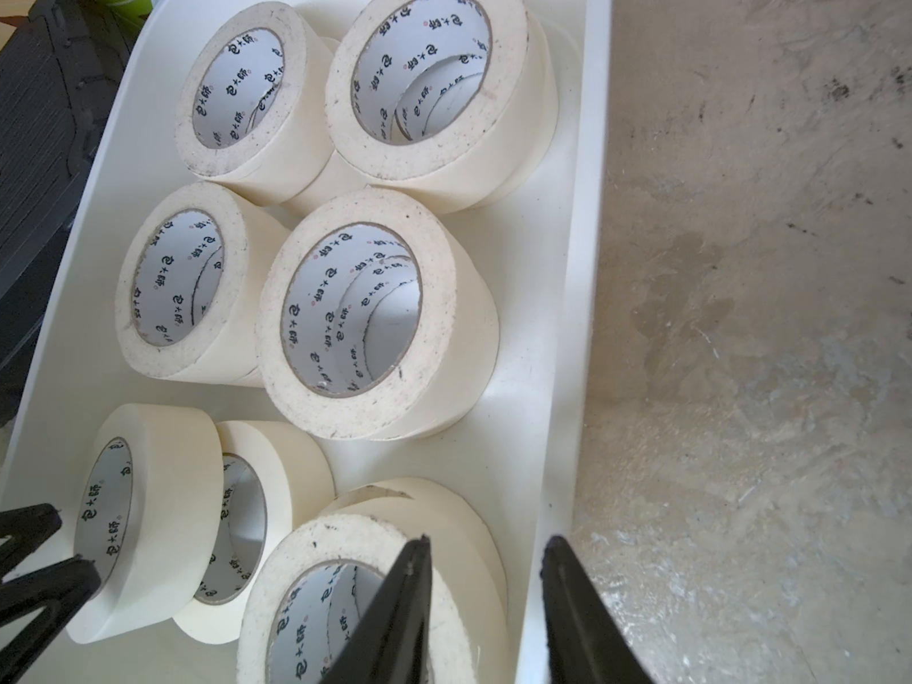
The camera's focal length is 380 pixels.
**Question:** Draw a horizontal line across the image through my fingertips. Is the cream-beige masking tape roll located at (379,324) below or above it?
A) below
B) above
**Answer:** B

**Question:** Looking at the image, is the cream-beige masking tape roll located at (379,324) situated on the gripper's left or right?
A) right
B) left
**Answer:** B

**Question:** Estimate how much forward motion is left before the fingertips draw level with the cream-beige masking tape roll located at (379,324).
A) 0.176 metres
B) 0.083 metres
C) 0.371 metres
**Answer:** A

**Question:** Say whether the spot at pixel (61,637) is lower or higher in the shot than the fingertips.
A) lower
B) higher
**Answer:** A

